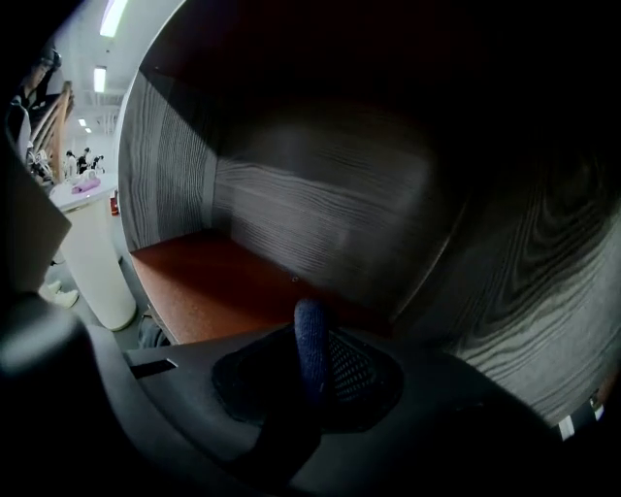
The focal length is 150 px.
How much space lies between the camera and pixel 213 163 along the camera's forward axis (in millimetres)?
171

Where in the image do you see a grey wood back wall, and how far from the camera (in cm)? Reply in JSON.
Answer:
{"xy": [330, 209], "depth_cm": 13.9}

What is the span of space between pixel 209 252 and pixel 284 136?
16.4 cm

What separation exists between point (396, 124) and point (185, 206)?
0.260m

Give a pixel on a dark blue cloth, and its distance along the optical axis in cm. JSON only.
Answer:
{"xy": [310, 335], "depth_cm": 8.9}

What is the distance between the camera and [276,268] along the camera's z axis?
18.2 cm

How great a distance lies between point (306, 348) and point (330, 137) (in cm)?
17.4

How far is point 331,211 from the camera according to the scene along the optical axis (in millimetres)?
139

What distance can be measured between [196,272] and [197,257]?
0.027 m

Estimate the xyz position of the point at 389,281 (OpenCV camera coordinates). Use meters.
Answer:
(0.080, 0.035, 0.137)

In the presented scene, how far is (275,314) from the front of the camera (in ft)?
0.404

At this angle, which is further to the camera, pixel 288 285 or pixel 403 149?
pixel 288 285

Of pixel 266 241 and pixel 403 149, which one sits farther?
pixel 266 241

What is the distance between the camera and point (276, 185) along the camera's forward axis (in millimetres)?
153

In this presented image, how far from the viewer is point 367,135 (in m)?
0.105

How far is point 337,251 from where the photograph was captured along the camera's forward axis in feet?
0.489

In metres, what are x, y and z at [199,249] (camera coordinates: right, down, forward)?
(-0.144, 0.002, 0.162)

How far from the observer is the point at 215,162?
0.568 ft

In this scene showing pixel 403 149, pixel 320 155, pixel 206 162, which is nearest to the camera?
pixel 403 149

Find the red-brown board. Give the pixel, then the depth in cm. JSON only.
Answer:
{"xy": [209, 282], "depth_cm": 12.6}
